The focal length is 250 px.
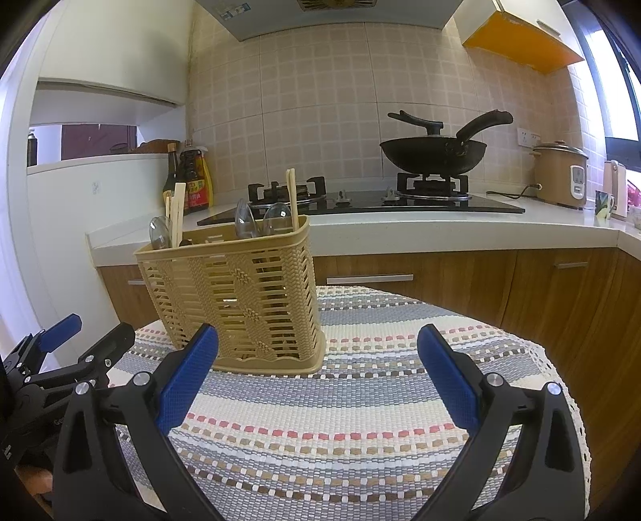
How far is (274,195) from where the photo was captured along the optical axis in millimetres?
638

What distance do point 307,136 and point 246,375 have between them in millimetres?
864

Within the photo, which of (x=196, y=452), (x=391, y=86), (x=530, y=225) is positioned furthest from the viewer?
(x=391, y=86)

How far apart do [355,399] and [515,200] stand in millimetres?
805

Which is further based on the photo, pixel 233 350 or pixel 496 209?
pixel 496 209

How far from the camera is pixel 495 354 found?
8.00 inches

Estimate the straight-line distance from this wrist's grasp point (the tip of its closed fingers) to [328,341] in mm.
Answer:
159

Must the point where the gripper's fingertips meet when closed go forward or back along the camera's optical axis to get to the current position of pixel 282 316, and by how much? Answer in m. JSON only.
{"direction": "forward", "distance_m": 0.081}

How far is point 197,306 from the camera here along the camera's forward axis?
0.21 meters

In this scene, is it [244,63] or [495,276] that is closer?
[495,276]

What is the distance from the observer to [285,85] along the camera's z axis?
790mm

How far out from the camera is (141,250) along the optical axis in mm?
216

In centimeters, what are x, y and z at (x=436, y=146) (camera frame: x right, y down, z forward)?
(26.9, -26.1, 47.6)

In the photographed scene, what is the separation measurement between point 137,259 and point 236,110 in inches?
35.34

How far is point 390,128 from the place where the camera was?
81.4 centimetres

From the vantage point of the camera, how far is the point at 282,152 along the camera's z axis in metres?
0.89

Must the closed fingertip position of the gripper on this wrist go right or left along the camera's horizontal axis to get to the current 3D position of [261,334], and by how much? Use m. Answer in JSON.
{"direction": "left", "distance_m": 0.055}

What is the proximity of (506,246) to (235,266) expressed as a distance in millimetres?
420

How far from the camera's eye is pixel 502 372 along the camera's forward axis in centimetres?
17.9

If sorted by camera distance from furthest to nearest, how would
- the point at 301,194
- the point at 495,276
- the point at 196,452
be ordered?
the point at 301,194 → the point at 495,276 → the point at 196,452

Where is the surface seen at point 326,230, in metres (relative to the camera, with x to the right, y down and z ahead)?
(0.010, -0.045, 0.366)

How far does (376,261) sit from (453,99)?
86.6 centimetres

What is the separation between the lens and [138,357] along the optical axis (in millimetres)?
256

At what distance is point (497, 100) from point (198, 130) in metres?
1.32

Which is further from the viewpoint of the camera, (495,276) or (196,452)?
(495,276)

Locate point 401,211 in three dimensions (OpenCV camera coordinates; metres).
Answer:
(0.147, -0.088, 0.421)

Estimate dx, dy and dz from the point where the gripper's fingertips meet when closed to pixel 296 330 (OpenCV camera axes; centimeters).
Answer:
(-2.2, 2.6, 8.6)
